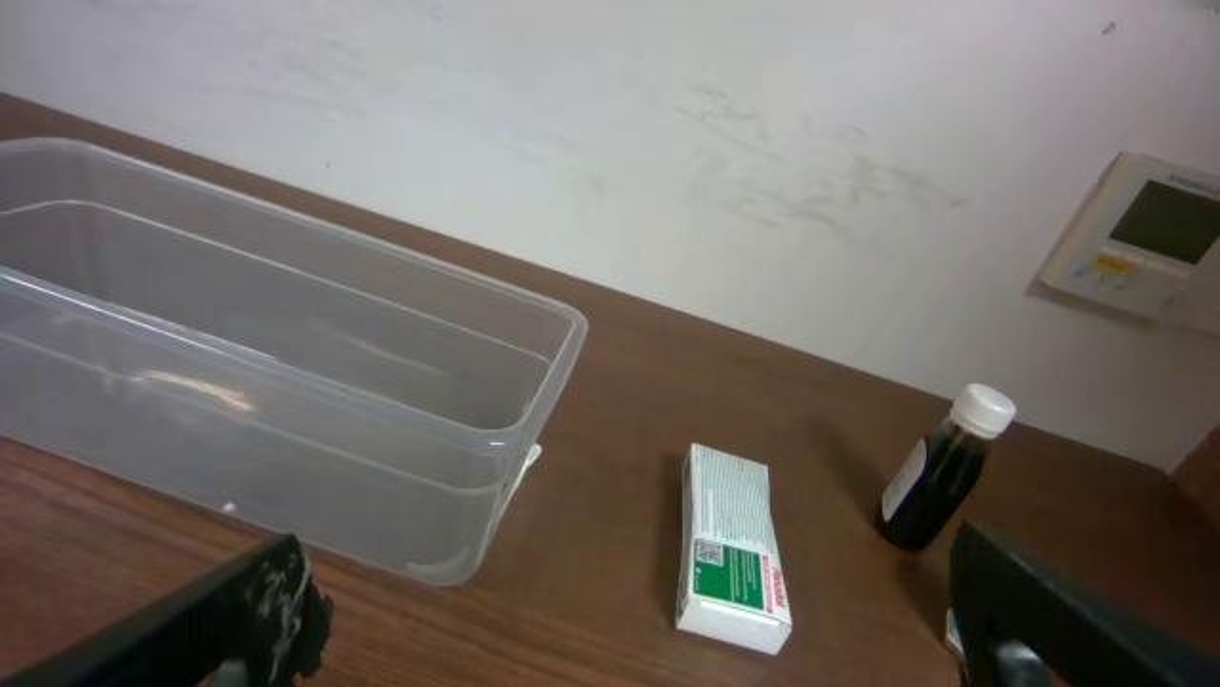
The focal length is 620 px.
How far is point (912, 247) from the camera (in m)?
0.587
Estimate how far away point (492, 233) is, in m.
0.639
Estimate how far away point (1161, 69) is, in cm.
49.7
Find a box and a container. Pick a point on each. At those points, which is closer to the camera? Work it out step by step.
Box: at (734, 609), depth ≈ 28.7 cm
Container: at (298, 374), depth ≈ 23.7 cm
Compare the depths: 23.7 < 28.7
Closer to the camera: container
